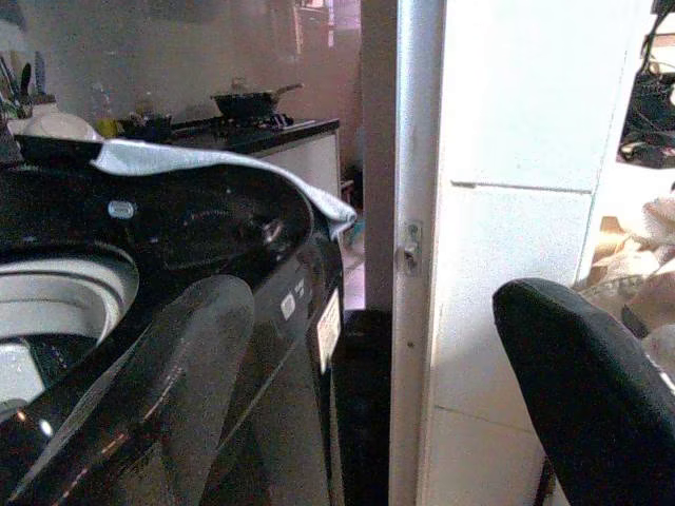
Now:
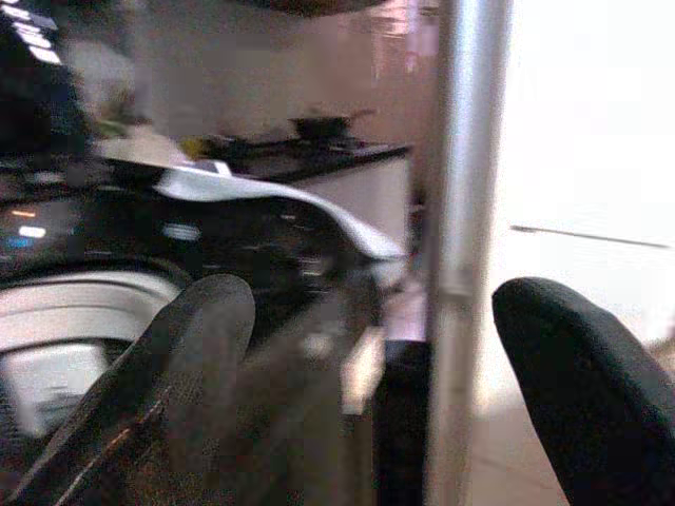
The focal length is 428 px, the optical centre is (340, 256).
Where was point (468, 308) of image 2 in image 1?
[418, 266]
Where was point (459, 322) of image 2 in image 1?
[411, 279]
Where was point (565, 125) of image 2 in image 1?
[501, 79]
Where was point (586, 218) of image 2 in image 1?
[524, 168]
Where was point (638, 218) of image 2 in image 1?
[568, 164]
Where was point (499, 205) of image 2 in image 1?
[443, 160]
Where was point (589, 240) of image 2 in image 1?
[526, 189]
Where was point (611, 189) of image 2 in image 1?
[544, 138]
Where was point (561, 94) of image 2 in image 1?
[497, 48]
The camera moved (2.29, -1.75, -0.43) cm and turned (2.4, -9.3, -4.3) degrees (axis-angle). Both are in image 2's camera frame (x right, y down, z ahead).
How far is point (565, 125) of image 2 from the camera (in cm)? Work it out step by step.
Match in image 1: (501, 79)
Lens distortion: small
With the camera's turn undone = (501, 79) rotated by (-2.4, 9.3, 4.3) degrees = (596, 102)
Disparity in x = 596 - 565 = 31 px
Pixels from centre = 596 - 340 = 256 px
Depth = (focal length · move right - pixels from centre · move ahead) / disparity = (428 · 2.29 - 256 · (-0.43)) / 31 = (980.12 - (-110.08)) / 31 = 1090.2 / 31 = 35.2 cm
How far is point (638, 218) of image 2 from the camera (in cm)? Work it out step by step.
Match in image 1: (568, 164)
Lens distortion: small
With the camera's turn undone = (568, 164) rotated by (-2.4, 9.3, 4.3) degrees = (671, 195)
Disparity in x = 671 - 638 = 33 px
Pixels from centre = 671 - 340 = 331 px
Depth = (focal length · move right - pixels from centre · move ahead) / disparity = (428 · 2.29 - 331 · (-0.43)) / 33 = (980.12 - (-142.33)) / 33 = 1122.45 / 33 = 34.0 cm
